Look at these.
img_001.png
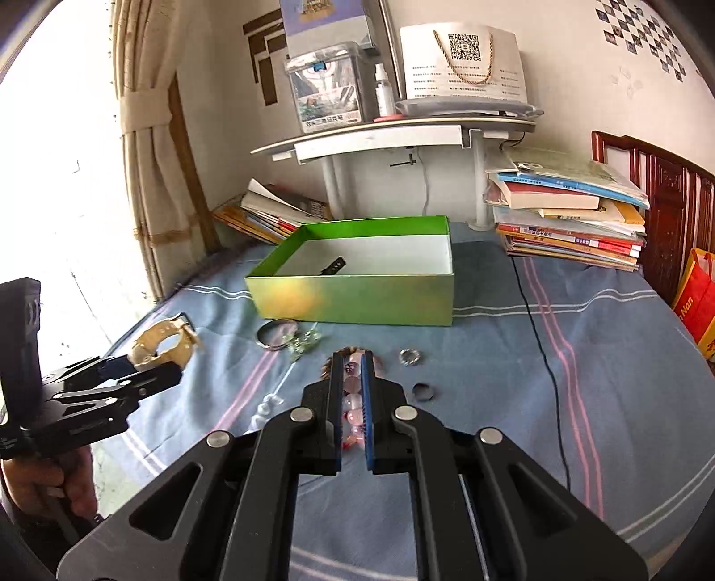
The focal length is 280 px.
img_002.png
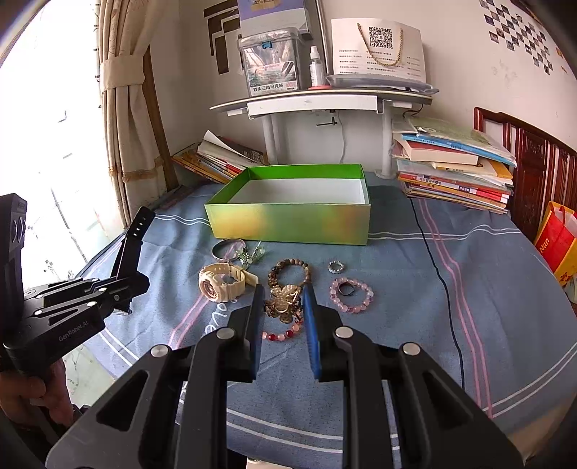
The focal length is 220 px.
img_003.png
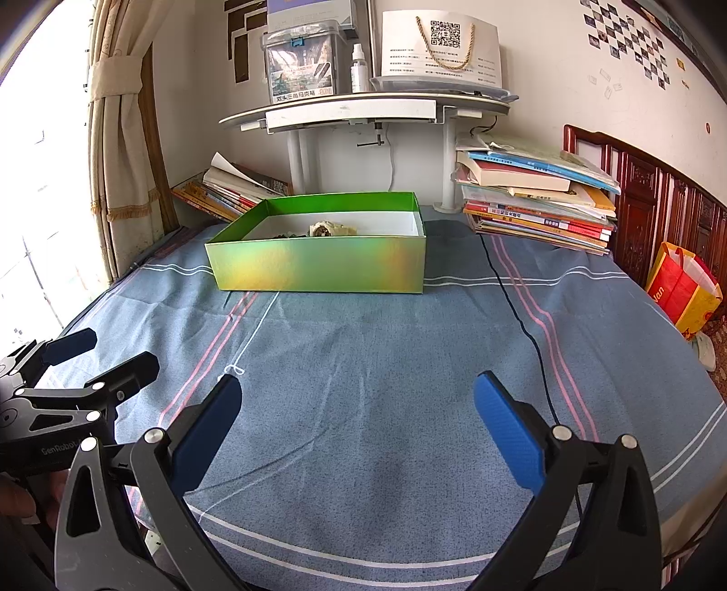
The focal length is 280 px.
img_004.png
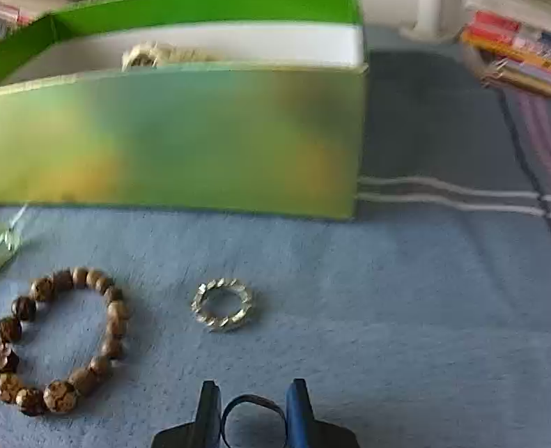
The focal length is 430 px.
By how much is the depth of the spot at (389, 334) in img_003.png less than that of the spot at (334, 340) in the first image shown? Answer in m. 0.061 m
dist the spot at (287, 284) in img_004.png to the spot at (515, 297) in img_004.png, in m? 0.096 m
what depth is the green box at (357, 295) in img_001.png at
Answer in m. 0.326 m
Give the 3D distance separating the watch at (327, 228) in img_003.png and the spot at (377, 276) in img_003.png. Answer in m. 0.153 m
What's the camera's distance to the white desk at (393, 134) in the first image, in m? 0.325 m
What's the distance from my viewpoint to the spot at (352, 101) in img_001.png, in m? 0.424 m
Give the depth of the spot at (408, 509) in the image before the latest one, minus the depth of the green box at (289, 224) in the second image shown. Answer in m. -0.212 m
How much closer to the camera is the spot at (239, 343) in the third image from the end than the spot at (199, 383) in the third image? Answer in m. 0.150 m
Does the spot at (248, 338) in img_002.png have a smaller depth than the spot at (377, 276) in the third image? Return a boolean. true
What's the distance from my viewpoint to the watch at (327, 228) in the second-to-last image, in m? 0.425 m
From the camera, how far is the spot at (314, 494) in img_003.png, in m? 0.147 m
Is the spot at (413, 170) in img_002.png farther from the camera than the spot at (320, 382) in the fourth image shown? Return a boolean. true
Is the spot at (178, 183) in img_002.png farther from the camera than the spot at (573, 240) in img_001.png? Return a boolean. true
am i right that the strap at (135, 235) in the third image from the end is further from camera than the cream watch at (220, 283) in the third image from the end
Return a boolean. false
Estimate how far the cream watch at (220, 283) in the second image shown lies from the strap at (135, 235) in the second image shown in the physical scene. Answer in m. 0.122 m
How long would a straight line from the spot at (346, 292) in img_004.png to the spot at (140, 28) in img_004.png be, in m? 0.300 m
